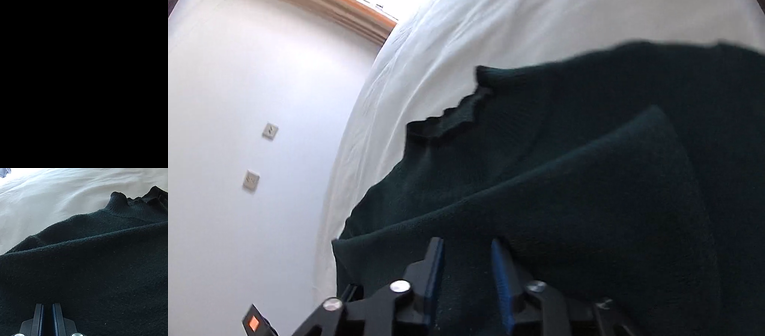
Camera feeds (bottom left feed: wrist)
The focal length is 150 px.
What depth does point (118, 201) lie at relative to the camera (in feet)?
0.840

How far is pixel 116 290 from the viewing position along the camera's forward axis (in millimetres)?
136

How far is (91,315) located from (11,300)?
81 mm

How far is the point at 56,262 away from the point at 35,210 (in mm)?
206

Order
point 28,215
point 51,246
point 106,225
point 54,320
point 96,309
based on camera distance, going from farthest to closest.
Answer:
point 28,215, point 106,225, point 51,246, point 96,309, point 54,320

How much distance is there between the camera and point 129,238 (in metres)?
0.178

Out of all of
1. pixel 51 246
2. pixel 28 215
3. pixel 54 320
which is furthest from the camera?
pixel 28 215

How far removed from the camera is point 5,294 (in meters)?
0.137

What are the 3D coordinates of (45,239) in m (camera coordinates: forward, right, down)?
(0.193, -0.051, -0.017)

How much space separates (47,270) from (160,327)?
0.402 feet

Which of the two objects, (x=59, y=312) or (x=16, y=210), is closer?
(x=59, y=312)

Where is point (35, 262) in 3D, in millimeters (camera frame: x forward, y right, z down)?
(154, -51, 10)

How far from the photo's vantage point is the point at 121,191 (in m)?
0.334

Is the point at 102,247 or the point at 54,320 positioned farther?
the point at 102,247

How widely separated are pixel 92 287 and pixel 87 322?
0.036 meters

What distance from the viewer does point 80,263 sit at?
0.516 ft

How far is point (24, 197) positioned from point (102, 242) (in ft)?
1.159

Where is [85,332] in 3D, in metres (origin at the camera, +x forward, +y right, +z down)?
(0.110, 0.004, 0.064)

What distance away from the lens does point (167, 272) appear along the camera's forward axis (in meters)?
0.143

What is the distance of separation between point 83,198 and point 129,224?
149mm

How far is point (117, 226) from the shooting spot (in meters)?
0.212

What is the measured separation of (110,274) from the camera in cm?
14.9

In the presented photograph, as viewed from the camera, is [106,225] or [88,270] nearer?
[88,270]
